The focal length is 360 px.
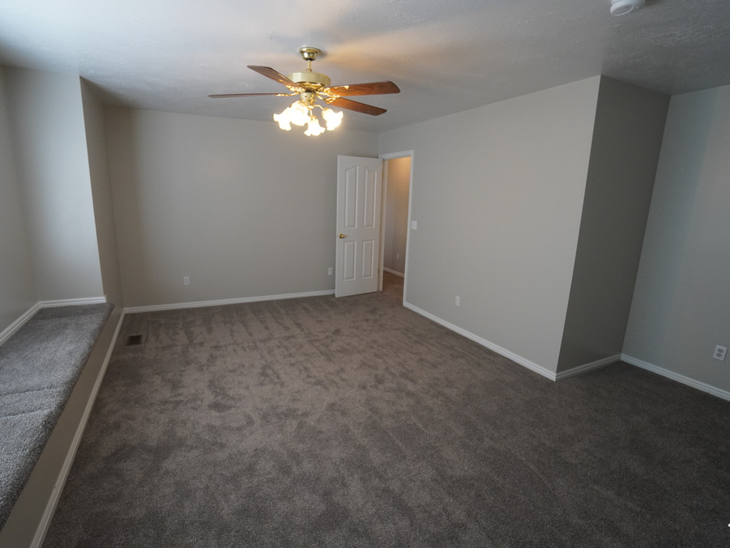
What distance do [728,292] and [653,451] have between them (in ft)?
5.01

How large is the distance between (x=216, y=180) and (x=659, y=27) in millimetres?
4244

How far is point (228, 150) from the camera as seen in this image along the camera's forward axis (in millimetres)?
4438

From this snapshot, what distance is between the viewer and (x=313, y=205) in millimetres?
5108

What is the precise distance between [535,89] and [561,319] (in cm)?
190

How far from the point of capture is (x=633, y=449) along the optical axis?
7.66ft

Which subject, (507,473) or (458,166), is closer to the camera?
(507,473)

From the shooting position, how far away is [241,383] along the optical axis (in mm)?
2891

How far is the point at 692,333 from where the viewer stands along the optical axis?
3139 mm

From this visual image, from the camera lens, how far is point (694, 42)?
6.60 feet

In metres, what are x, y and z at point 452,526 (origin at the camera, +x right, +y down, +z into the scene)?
(0.41, 1.20, 1.73)

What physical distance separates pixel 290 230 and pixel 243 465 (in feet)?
11.4

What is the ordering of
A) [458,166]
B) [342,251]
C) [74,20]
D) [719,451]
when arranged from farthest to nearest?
[342,251], [458,166], [719,451], [74,20]

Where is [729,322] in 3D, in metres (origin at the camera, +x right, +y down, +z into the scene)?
(2.83, 0.38, 2.93)

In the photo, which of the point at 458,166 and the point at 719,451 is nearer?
the point at 719,451

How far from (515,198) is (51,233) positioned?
3.97 meters

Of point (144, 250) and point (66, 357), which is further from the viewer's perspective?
point (144, 250)

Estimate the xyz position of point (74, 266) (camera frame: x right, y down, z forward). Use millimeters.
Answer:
(-2477, -66, 2927)

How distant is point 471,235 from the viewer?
3846mm

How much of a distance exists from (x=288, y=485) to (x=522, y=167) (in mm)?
3058

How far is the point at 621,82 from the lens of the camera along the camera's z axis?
9.02 feet

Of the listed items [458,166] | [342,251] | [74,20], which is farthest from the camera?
[342,251]

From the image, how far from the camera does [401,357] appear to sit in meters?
3.46
